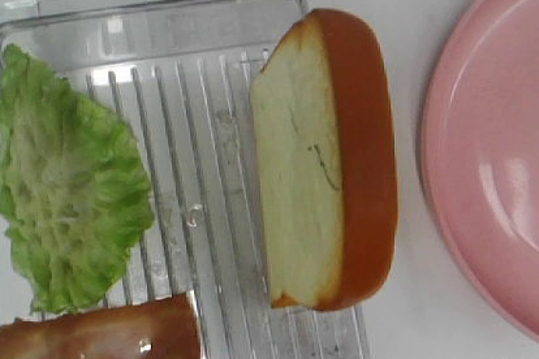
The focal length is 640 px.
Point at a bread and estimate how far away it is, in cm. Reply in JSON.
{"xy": [322, 159], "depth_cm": 20.5}
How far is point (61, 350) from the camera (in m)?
0.270
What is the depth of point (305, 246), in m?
0.238
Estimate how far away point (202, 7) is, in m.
0.279
